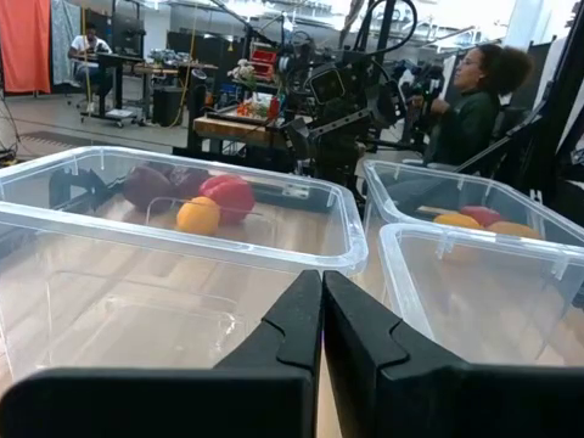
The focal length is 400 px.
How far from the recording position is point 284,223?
38.1cm

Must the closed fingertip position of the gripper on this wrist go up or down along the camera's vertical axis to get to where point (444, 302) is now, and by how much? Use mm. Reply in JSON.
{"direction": "down", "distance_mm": 48}

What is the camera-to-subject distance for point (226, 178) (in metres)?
0.380

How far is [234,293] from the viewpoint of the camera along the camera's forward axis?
0.770ft

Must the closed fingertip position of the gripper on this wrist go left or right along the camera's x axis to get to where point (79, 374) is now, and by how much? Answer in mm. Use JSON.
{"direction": "left", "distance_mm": 28}

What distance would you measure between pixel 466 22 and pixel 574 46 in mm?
4563

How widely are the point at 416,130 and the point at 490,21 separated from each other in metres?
3.392

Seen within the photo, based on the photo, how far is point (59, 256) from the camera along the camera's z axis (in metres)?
0.237

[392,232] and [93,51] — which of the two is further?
[93,51]

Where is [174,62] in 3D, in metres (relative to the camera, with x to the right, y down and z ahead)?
(-1.587, -2.110, 5.302)

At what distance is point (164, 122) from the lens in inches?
234.90

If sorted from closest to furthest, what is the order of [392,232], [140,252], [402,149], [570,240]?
1. [140,252]
2. [392,232]
3. [570,240]
4. [402,149]

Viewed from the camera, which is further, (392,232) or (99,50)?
(99,50)

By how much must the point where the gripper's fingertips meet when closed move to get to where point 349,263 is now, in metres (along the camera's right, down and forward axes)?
(0.023, 0.005, 0.111)

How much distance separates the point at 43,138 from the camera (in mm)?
4382

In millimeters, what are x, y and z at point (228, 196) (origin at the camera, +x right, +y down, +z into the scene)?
(-62, -22, 380)

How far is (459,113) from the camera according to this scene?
1.977 m

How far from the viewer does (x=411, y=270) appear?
0.310 metres

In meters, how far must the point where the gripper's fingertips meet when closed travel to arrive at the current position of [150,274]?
0.158

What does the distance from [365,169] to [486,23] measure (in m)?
4.926

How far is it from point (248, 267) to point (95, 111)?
633.8 centimetres

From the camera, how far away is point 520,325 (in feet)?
1.075

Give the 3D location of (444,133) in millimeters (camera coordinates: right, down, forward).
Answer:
(771, -433, 1997)

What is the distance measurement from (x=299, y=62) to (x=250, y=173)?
1.033 ft

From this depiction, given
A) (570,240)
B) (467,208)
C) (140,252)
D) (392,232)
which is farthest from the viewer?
(467,208)
